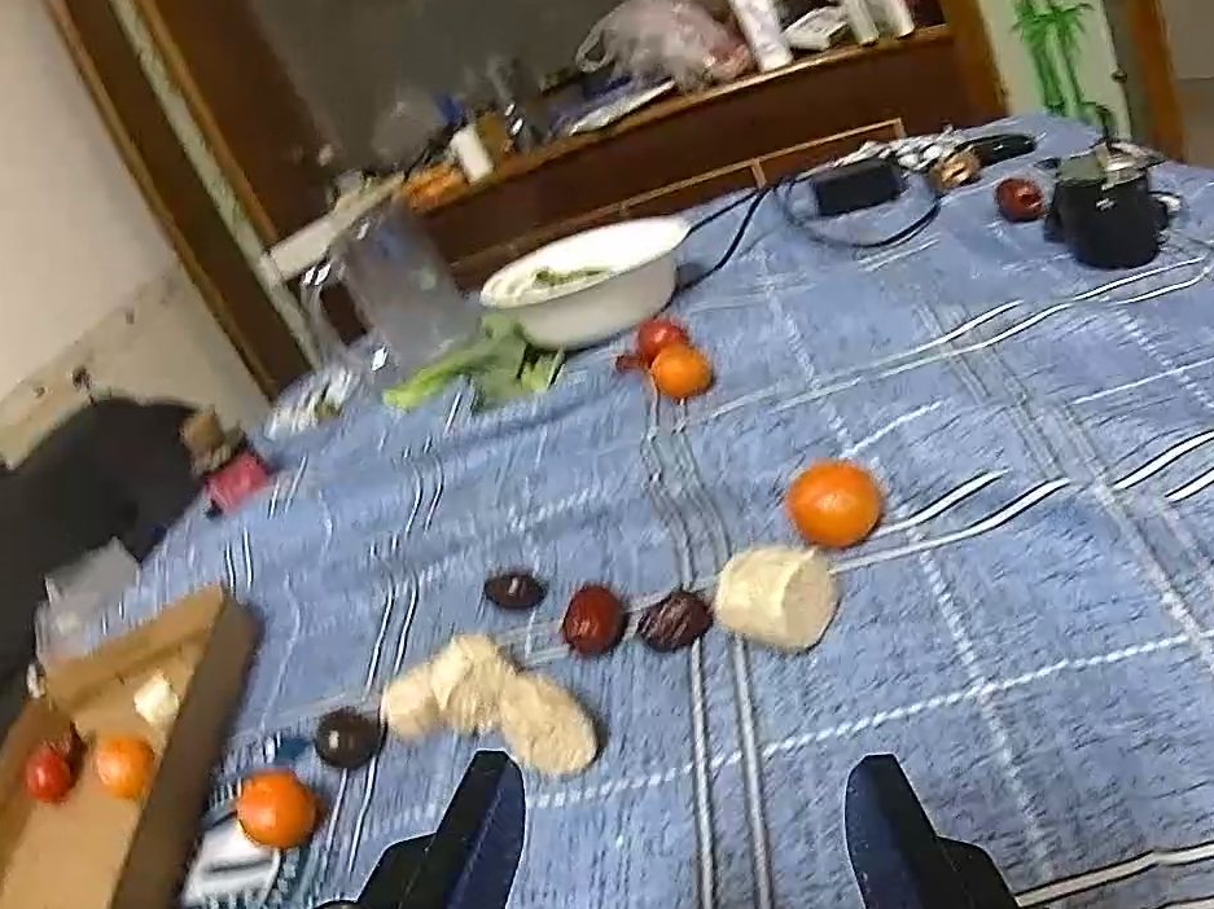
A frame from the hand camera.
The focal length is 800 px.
Q1. To bring the small orange at 832,503 to the white bowl at 616,303, is the motion to the right or to the left in the image?
A1. left

Q2. Quick one: is the small orange at 832,503 closer to the lens than the white bowl at 616,303, or farther?
A2. closer

Q3. Based on the photo, is the small orange at 832,503 too wide to grip with fingers that open to 5.7 centimeters? Yes or no?
A3. no

Q4. Relative to where the white bowl at 616,303 is in the frame, is the small orange at 832,503 up or down?
A4. down

